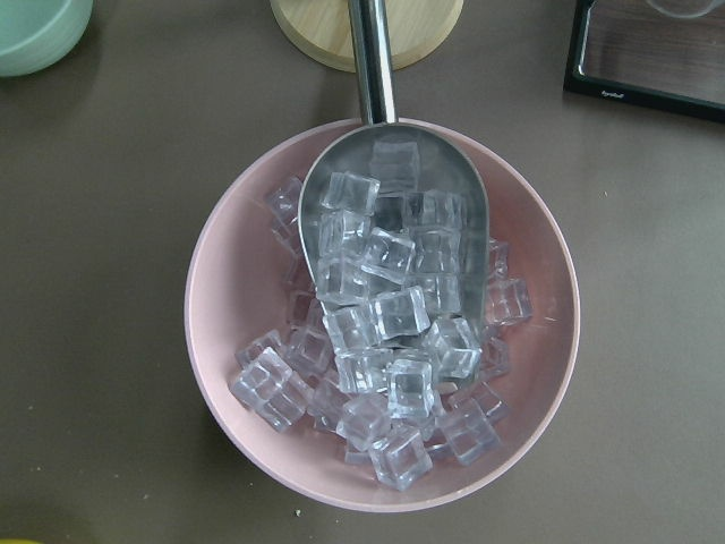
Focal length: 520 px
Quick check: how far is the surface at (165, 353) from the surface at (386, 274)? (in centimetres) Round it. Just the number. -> 17
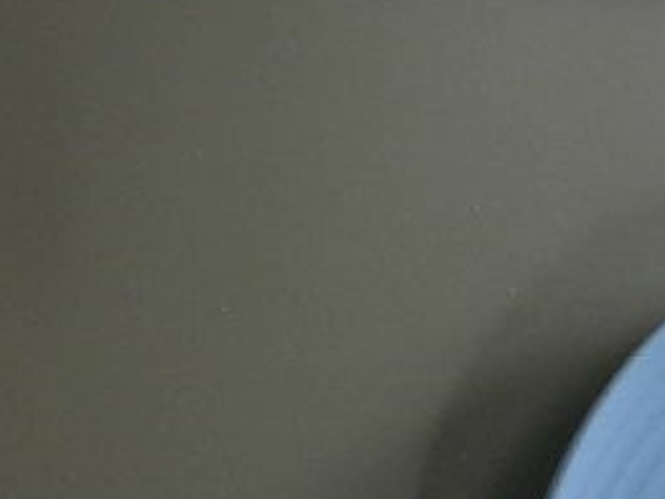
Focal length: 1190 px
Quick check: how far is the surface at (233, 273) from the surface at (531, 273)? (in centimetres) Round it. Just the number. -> 8
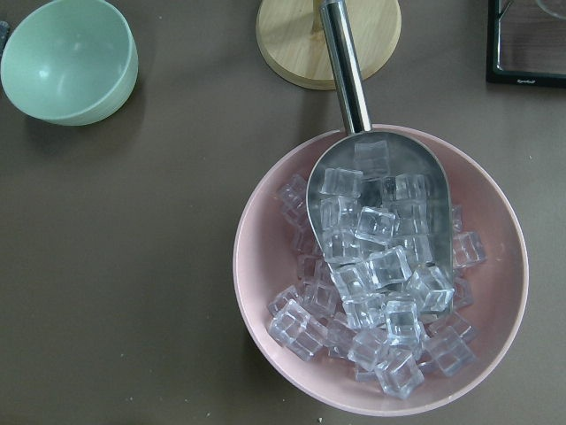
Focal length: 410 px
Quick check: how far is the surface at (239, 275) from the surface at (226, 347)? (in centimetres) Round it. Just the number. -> 11
